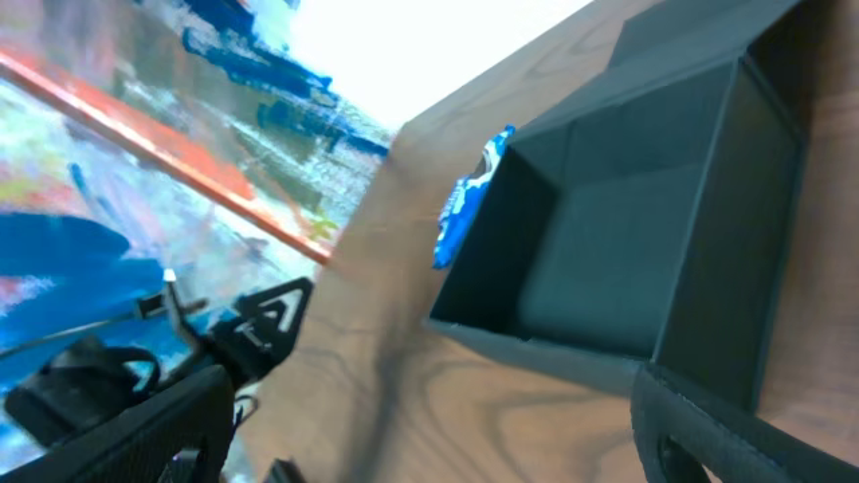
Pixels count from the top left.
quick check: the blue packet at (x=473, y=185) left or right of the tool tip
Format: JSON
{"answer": "right"}
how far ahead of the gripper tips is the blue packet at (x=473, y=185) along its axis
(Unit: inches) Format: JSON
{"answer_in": 16.3}
